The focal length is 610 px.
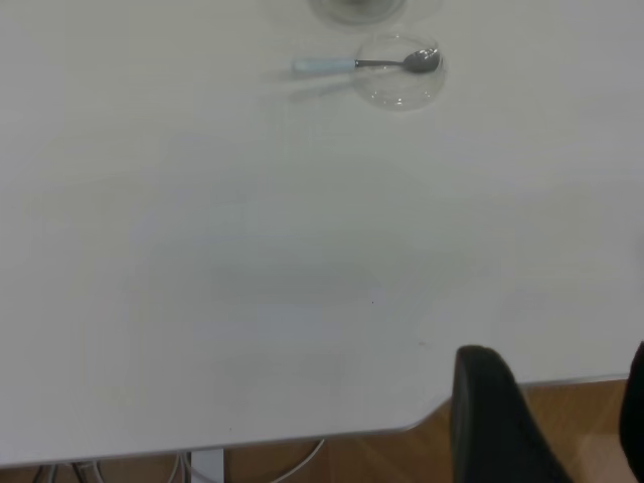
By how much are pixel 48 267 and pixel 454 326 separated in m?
0.326

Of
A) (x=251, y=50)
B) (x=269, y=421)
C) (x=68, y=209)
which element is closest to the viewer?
(x=269, y=421)

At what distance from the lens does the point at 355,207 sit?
524mm

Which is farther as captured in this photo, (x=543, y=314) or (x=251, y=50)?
(x=251, y=50)

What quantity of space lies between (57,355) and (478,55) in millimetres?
455

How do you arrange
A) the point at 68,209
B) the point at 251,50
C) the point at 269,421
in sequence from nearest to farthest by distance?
the point at 269,421, the point at 68,209, the point at 251,50

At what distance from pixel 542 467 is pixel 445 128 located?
1.641ft

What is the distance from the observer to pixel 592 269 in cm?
50.2

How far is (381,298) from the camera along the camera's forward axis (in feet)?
1.608

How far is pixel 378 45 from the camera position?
59.9 cm

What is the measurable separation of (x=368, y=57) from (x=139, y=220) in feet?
0.866

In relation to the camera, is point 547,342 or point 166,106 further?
point 166,106

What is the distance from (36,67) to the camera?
58.4 centimetres

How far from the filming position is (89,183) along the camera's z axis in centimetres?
53.2

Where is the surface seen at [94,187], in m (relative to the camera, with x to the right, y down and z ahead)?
(-0.201, -0.052, 0.531)

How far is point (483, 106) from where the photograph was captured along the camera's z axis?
1.867ft

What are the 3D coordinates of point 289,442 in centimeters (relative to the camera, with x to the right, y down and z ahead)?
(-2.9, 14.1, 44.9)

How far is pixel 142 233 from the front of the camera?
513 millimetres

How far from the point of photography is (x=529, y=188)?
0.533m

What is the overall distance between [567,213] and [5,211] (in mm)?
471

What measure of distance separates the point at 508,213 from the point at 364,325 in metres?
0.159

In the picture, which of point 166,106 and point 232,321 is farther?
point 166,106

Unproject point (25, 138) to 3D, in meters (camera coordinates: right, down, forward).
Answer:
(-0.268, -0.098, 0.552)
